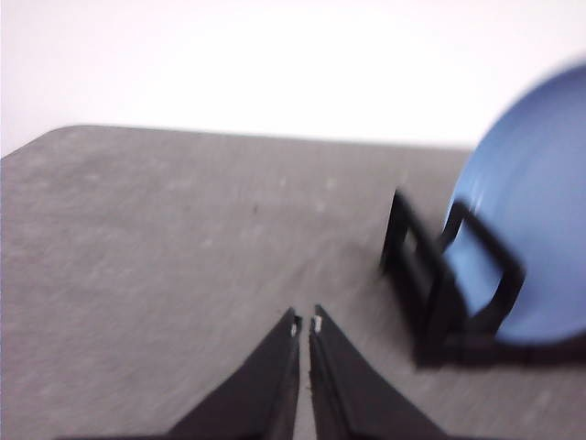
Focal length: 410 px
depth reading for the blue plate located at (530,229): 32.8 cm
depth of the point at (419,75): 68.5 cm
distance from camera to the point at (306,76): 68.6 cm
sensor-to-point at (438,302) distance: 26.3 cm
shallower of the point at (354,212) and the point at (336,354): the point at (336,354)
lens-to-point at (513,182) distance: 36.1 cm
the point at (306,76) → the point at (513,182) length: 42.3 cm
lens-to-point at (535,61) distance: 67.3 cm
